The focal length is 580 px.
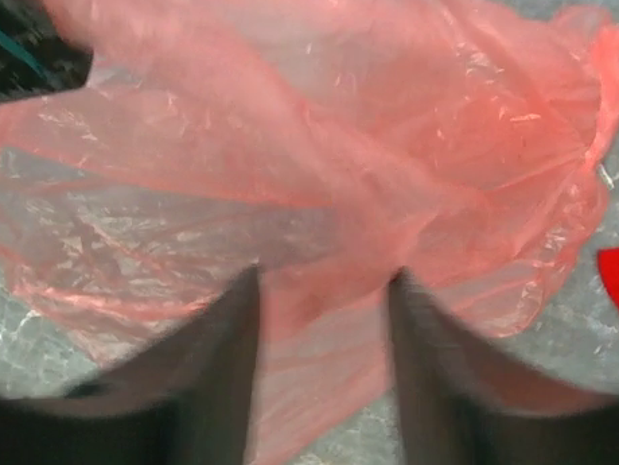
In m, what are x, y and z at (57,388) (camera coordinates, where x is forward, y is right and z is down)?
(0.332, -0.141, 0.087)

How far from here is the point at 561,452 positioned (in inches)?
1.76

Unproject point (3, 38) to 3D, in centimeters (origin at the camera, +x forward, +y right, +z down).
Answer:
(10.2, -5.3, -3.4)

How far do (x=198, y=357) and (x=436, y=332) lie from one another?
39mm

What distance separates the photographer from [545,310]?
35.7 cm

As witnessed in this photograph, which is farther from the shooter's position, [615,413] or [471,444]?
[471,444]

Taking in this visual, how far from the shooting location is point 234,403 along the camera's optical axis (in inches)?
4.02

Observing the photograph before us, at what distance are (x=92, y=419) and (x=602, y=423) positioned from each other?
0.036m

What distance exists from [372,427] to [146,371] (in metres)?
0.274

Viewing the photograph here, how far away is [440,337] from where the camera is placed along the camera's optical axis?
3.74 inches

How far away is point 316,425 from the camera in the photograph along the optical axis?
33.3cm

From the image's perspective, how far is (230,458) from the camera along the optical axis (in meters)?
0.099

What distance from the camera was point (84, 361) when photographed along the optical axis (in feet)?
1.106

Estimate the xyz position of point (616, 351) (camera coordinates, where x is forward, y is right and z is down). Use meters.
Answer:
(0.353, 0.190, 0.073)

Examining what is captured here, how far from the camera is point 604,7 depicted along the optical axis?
41.2 centimetres

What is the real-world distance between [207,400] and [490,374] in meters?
0.039

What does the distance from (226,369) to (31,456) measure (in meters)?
0.055

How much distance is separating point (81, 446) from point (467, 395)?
4.3cm

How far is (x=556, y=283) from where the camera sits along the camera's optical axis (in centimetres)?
35.8
